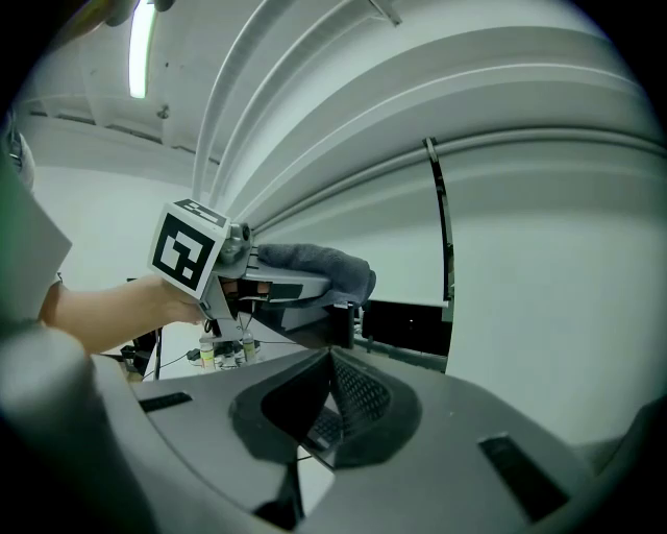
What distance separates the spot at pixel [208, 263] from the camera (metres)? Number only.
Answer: 0.106
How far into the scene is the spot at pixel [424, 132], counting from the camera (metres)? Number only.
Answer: 0.423
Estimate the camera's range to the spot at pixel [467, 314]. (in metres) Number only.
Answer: 0.385
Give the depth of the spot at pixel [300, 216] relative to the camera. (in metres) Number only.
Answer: 1.036
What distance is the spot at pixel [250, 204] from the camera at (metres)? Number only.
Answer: 1.233
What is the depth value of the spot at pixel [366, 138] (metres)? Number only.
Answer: 0.497
